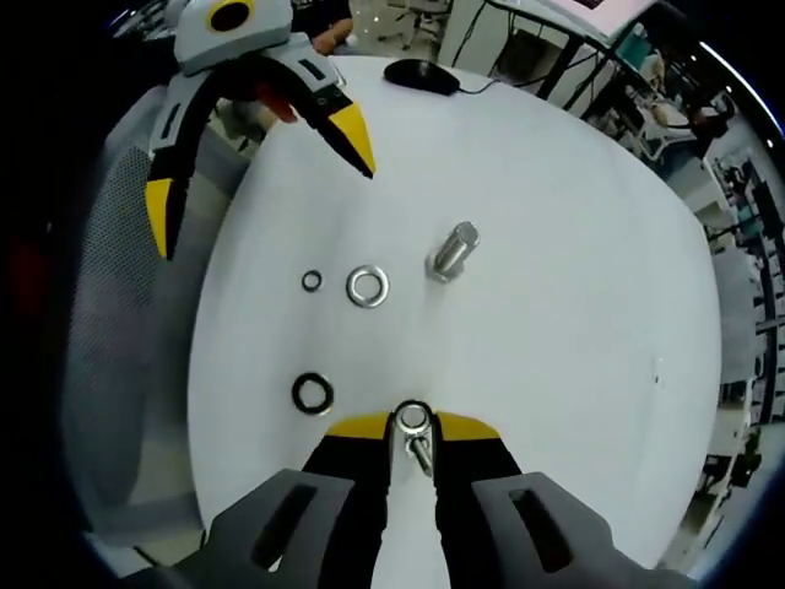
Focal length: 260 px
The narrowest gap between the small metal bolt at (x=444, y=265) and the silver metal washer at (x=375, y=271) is 3 centimeters.
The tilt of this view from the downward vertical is 14 degrees.
